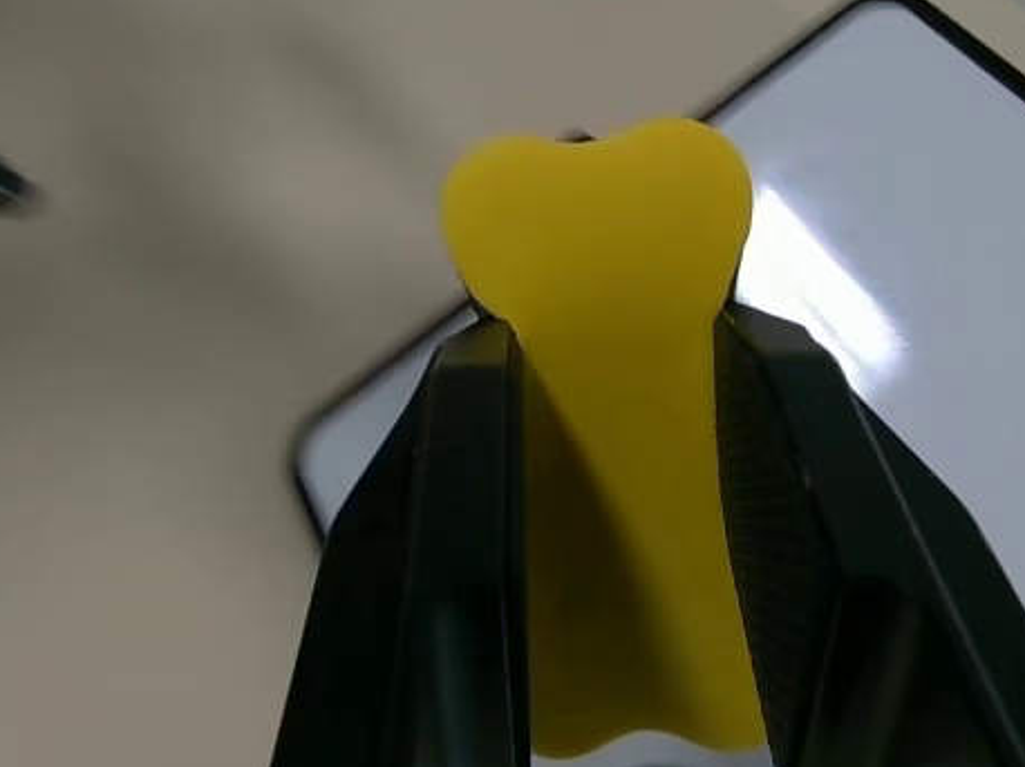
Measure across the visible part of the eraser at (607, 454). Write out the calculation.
Physical size ≈ 6.4 cm
Edges: (592, 138), (622, 735)
Size in pixels = sqrt((622 - 592)^2 + (735 - 138)^2) = 598 px
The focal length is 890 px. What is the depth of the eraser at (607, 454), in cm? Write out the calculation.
Distance from the camera = focal length * physical size / size in pixels = 890 * 6.4 / 598 = 9.5 cm
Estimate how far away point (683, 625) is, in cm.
9.4
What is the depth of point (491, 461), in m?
0.069
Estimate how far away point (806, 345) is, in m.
0.084
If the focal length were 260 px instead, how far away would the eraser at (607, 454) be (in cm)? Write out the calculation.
Distance from the camera = focal length * physical size / size in pixels = 260 * 6.4 / 598 = 2.8 cm
